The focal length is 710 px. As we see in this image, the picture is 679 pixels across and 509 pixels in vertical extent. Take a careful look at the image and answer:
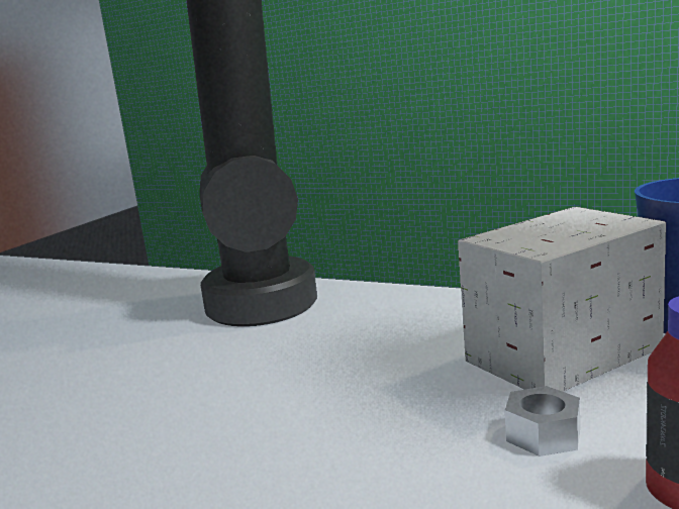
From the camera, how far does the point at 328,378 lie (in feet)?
1.68

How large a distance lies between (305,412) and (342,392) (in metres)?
0.03

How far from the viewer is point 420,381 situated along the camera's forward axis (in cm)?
49.2

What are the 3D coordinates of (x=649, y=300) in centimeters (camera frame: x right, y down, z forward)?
(20.8, 3.1, 48.6)

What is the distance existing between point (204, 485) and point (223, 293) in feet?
0.80

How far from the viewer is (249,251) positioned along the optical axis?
623 mm

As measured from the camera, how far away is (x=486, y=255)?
46.7 cm

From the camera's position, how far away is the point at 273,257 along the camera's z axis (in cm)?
63.3

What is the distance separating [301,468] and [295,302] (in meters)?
0.24

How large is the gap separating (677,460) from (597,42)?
26.35 inches

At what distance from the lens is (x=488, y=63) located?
0.95 meters

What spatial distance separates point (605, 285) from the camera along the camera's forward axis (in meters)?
0.46

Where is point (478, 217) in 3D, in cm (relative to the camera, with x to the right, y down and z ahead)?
(19.8, -5.3, 101.8)

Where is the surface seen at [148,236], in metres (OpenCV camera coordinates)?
(-0.370, -0.034, 1.344)

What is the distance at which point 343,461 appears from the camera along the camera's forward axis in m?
0.41

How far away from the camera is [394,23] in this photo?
0.99m
